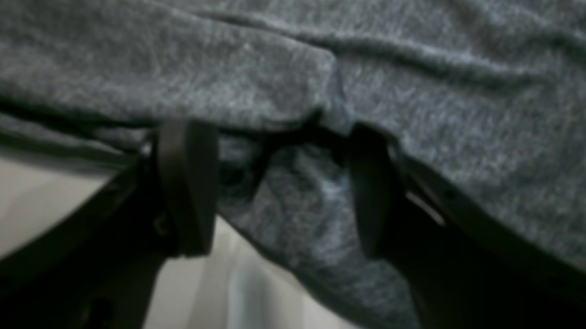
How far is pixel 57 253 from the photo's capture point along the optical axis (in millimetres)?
56

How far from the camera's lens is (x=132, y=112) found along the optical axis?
135 mm

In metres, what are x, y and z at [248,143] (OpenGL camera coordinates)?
(-0.019, 0.009, -0.136)

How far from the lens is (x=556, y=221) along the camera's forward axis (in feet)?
0.446

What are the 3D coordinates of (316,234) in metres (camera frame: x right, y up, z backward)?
(0.009, -0.028, -0.129)

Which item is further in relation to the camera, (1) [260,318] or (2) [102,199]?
(1) [260,318]

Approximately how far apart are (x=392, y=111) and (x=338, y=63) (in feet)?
0.114

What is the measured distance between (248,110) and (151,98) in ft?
0.138

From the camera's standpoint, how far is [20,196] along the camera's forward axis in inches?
5.76

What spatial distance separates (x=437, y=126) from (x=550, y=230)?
61mm

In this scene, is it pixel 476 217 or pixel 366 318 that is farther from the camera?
pixel 366 318

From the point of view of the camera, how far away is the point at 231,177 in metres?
0.140

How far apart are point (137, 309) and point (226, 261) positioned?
0.061 m

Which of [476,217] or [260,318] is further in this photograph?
[260,318]

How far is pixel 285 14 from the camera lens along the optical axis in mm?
165

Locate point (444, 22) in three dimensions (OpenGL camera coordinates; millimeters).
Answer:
(73, 68, -159)

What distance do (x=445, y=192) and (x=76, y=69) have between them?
0.164 metres

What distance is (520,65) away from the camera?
15.2cm

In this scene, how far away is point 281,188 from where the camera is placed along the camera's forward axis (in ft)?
0.447

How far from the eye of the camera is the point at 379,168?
8.7 centimetres

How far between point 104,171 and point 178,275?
2.34 inches
